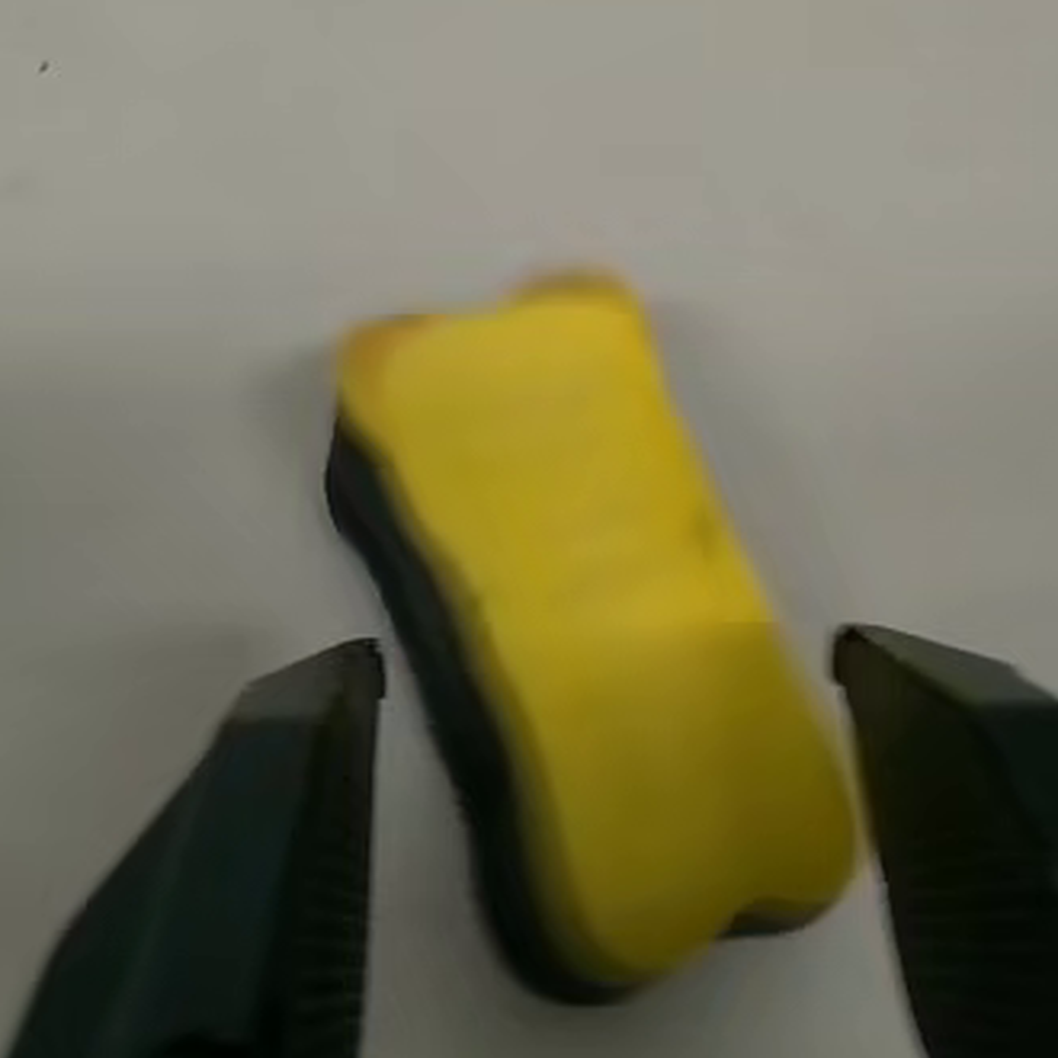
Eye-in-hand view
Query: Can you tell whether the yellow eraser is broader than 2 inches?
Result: No
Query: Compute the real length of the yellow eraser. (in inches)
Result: 2.5 inches
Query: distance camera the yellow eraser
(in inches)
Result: 4.4 inches
